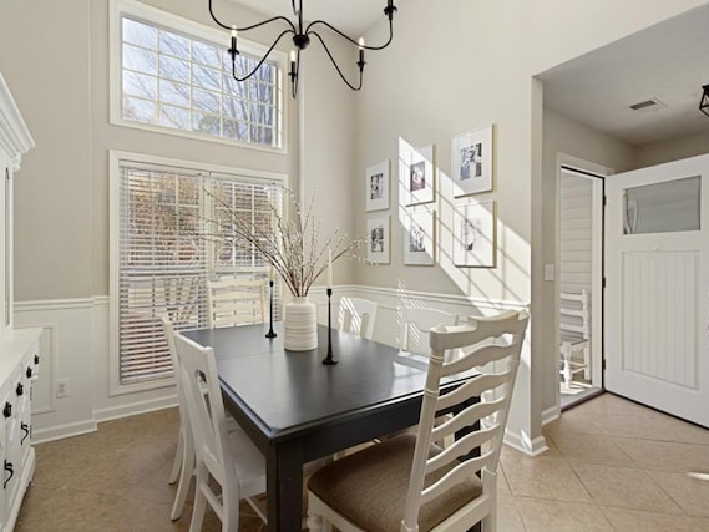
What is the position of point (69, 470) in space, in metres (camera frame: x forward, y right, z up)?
(2.17, -1.72, -1.23)

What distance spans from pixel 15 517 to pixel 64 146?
2297mm

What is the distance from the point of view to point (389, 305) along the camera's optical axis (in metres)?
3.70

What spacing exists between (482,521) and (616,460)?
163 cm

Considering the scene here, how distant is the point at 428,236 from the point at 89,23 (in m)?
3.09

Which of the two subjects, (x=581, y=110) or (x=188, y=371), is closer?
(x=188, y=371)

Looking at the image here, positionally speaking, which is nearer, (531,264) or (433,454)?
(433,454)

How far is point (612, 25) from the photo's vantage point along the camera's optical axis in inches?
81.9

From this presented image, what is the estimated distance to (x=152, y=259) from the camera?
3041mm

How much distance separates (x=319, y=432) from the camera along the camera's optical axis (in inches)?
45.2

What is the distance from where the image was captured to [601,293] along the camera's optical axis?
3.62m

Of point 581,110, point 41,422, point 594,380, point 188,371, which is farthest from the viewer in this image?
point 594,380

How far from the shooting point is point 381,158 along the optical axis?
3797 mm

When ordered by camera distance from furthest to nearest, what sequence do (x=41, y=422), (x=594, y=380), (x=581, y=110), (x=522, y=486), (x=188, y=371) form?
(x=594, y=380) > (x=581, y=110) > (x=41, y=422) > (x=522, y=486) > (x=188, y=371)

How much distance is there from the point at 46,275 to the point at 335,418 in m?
2.56

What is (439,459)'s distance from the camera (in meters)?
1.04

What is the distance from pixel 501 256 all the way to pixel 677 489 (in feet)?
5.24

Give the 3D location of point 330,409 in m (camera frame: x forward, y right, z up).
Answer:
(1.22, -0.08, -0.48)

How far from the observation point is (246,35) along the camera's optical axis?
11.4 feet

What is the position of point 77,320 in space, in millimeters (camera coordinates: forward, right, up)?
(2660, -2047, -406)

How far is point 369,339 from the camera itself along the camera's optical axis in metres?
2.30

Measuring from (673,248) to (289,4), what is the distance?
400 centimetres

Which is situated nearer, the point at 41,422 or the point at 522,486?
the point at 522,486
